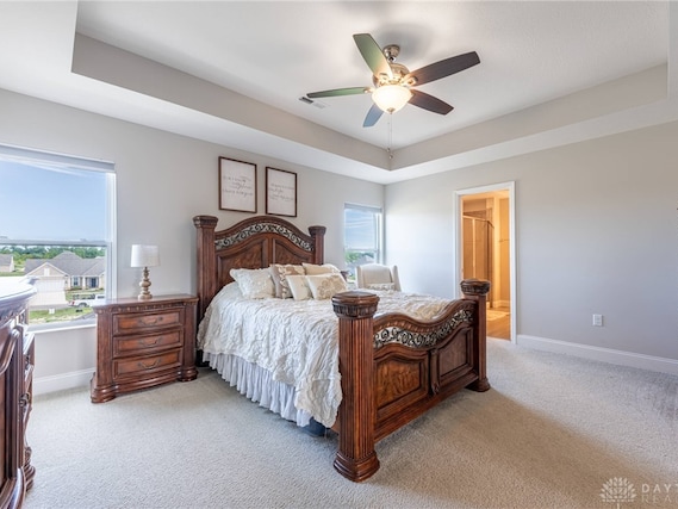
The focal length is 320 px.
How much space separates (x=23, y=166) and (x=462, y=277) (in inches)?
209

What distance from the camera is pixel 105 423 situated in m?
2.36

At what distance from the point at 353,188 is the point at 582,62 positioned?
3.28 meters

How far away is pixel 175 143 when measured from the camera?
3.56 m

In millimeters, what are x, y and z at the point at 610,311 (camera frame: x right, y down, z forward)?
(2993, 629, 3449)

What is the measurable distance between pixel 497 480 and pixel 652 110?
3.42m

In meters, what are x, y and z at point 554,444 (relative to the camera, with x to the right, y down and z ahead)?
(1.36, 1.19, 1.99)

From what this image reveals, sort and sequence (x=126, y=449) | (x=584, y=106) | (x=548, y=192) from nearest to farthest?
(x=126, y=449)
(x=584, y=106)
(x=548, y=192)

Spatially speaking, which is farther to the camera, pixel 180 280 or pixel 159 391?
pixel 180 280

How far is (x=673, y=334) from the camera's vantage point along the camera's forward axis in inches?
121

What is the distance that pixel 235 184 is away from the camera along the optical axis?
3985mm

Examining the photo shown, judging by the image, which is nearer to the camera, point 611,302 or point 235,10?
point 235,10

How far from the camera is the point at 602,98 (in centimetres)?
294

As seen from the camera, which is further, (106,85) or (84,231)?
(84,231)

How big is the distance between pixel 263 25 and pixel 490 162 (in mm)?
3400

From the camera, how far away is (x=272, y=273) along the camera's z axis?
3496 millimetres

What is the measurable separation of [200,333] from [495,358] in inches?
128

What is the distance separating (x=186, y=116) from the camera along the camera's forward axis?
10.2ft

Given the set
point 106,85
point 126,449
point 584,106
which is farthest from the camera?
point 584,106

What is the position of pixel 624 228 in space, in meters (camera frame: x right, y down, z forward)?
(3.07, -0.28, 3.36)

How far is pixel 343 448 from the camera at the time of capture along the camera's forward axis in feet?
5.94

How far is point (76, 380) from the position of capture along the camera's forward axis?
302 cm

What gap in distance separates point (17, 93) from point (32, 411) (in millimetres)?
2541
